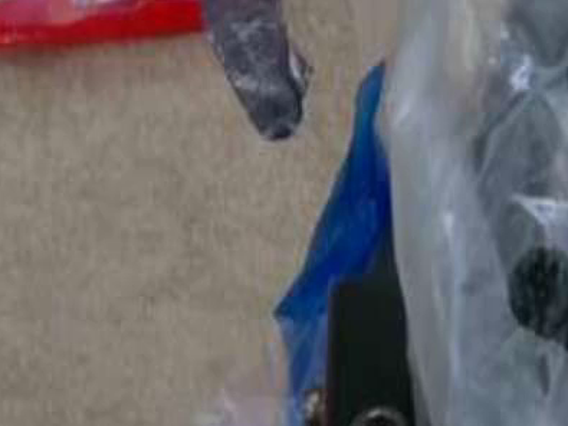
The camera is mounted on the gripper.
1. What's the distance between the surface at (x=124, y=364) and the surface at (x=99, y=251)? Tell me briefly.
Straight-line distance, the surface at (x=124, y=364) to the surface at (x=99, y=251): 6.0 cm.
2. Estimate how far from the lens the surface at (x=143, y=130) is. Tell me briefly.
The camera is separated from the surface at (x=143, y=130) by 50.5 cm.
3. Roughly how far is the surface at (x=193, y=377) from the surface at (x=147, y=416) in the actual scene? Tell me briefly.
Between the surface at (x=193, y=377) and the surface at (x=147, y=416), the distance is 3.3 cm.
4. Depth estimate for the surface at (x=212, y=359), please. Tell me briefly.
From where the picture was taken, the surface at (x=212, y=359) is about 45.8 cm away.
